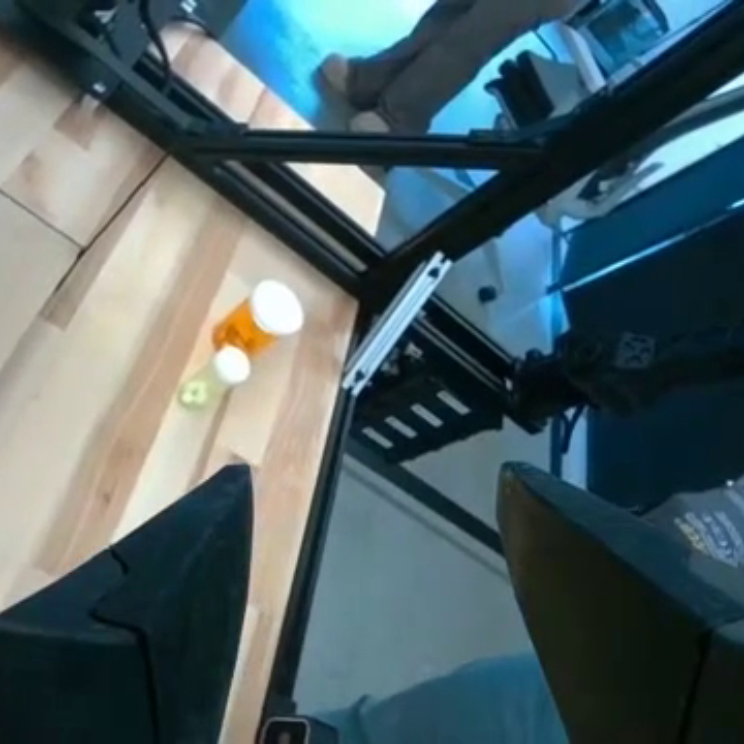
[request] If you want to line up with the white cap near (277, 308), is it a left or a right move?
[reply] left
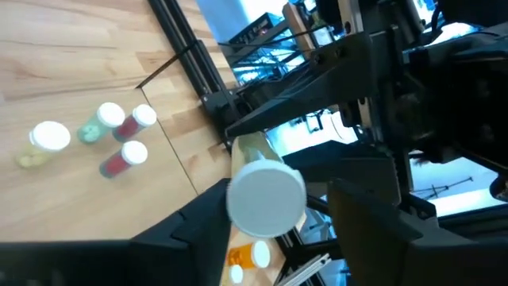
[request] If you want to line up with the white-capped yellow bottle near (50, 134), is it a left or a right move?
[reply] left
